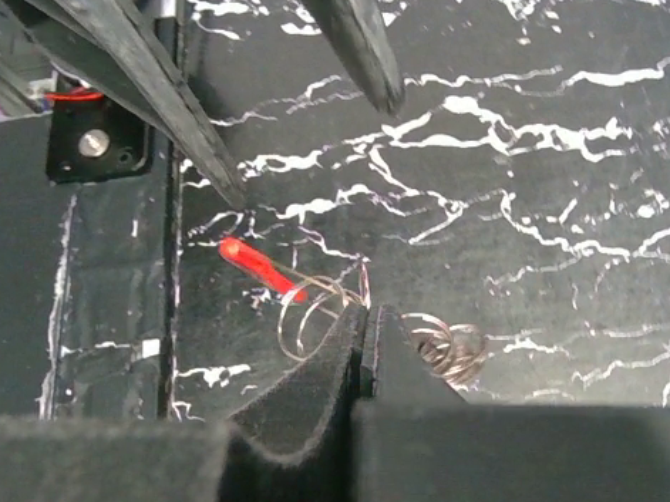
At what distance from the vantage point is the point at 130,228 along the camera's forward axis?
16.02 inches

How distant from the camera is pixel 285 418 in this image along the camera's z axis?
0.263 ft

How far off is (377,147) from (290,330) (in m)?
0.126

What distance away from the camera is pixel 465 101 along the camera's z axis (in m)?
0.389

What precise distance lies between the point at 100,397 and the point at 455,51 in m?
0.307

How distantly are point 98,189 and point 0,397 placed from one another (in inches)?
5.42

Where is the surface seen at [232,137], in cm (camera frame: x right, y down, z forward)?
(-6.6, -7.5, 41.2)

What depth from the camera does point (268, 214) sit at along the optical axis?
38.9cm

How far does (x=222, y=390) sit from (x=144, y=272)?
0.302 feet

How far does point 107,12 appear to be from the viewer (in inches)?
4.65

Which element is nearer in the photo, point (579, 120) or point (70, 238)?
point (579, 120)

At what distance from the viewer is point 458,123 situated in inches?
15.14

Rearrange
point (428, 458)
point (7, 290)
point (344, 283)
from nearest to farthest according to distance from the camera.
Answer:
point (428, 458) → point (344, 283) → point (7, 290)

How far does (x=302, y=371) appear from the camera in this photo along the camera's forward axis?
0.099 m

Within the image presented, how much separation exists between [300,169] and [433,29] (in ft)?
0.438

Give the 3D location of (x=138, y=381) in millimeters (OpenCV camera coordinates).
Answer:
(-112, 75, 369)

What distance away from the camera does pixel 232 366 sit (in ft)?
1.182

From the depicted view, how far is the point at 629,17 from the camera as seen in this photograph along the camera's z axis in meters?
0.387

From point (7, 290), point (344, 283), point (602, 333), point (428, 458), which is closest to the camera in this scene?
point (428, 458)

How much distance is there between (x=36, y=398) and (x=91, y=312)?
0.186 feet

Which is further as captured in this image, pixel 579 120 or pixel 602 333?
pixel 579 120

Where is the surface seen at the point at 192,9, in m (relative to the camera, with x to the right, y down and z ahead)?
(-0.102, -0.175, 0.457)

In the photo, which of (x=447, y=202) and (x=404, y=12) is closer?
(x=447, y=202)
